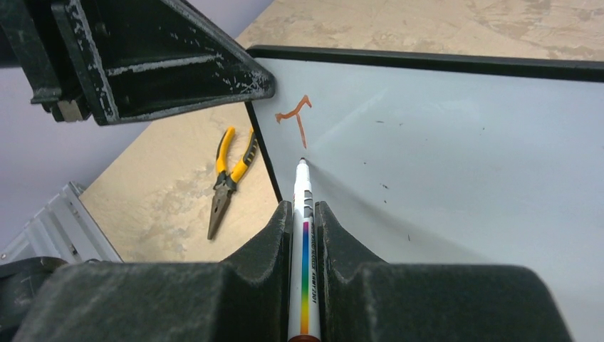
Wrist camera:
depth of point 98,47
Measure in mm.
That's 123 millimeters.
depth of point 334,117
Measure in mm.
That's 169 millimeters.
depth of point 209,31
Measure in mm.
That's 143 millimeters.
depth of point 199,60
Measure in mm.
That's 147 millimeters.
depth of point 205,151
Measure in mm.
That's 454 millimeters.
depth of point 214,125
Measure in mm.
That's 474 millimeters.
